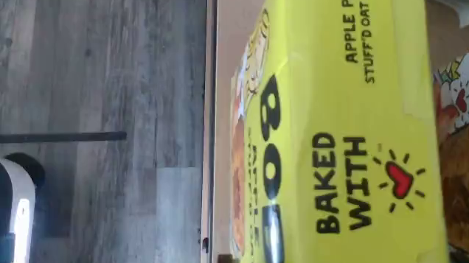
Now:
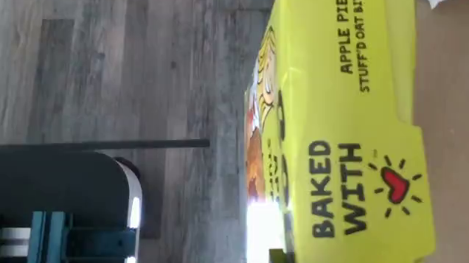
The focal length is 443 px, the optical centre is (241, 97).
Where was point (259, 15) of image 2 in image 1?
[183, 0]
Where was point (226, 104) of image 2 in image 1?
[144, 94]
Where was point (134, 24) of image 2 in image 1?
[46, 7]
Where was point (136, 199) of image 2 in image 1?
[23, 201]
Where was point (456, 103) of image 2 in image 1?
hidden
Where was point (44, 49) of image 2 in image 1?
out of view
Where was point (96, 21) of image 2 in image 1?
[3, 4]
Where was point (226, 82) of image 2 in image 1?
[146, 72]
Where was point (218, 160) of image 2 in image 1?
[135, 154]
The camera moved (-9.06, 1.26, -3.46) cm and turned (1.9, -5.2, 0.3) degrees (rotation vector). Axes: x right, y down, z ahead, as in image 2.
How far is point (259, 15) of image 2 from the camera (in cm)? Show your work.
In image 1: (183, 0)
Lens distortion: small
Without the rotation = (183, 0) rotated by (-1.9, 5.2, -0.3) degrees = (223, 16)
Disparity in x = 223 − 259 = -36 px
Pixels from centre = 223 − 241 = -18 px
Depth = (focal length × move right − pixels from centre × move ahead) ÷ disparity = (443 × (-9.06) − (-18) × (-3.46)) ÷ (-36) = (-4013.58 − 62.28) ÷ (-36) = -4075.86 ÷ (-36) = 113.2 cm
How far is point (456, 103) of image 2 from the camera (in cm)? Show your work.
In image 1: hidden, so can't triangulate
Depth ≈ 31.9 cm
